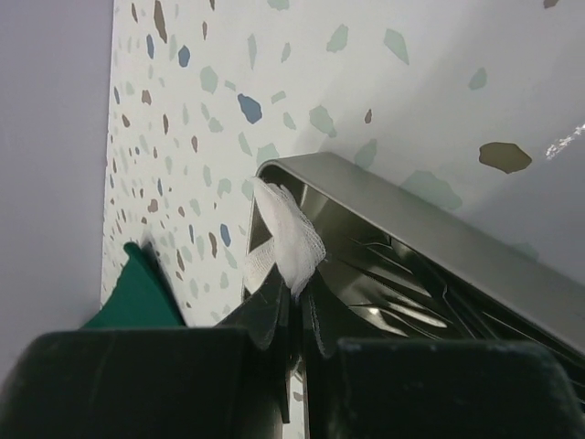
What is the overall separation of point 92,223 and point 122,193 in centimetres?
14.0

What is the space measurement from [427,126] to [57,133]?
1.206 ft

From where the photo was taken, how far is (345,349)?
0.034 meters

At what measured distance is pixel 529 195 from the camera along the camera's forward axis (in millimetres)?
99

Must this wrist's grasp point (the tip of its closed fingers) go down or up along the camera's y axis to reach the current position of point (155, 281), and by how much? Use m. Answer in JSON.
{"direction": "down", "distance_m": 0.036}

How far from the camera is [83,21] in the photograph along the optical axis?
28.1 cm

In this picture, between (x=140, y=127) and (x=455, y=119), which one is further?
(x=140, y=127)

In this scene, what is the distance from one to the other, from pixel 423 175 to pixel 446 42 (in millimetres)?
41

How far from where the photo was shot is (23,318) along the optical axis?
1.958 feet

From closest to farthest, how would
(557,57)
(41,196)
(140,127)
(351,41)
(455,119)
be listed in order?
(557,57), (455,119), (351,41), (140,127), (41,196)

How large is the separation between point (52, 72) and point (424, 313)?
0.345 meters

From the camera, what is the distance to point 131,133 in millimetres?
325

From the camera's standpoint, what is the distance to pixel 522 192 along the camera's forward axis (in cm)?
10.0

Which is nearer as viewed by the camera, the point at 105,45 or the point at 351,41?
the point at 351,41

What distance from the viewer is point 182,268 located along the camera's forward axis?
0.313 meters

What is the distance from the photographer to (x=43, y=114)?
0.325m

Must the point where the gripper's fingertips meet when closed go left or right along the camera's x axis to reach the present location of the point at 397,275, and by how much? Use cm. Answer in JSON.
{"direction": "right", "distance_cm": 3.9}

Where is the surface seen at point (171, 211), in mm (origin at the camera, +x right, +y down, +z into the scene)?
(-107, -11, 299)

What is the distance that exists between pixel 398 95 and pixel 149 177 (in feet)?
0.848

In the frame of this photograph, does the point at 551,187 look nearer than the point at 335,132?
Yes

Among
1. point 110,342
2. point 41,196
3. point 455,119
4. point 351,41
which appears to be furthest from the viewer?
point 41,196

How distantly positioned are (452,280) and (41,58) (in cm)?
34.4

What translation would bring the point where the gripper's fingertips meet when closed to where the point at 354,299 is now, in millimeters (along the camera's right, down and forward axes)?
(26, 15, 11)

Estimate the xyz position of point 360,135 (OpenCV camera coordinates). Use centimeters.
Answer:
(2.3, -3.4, 13.7)

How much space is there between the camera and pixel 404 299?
14.0 cm

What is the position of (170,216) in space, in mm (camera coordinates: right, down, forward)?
(-109, -7, 303)

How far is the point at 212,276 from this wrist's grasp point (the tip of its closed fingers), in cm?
13.9
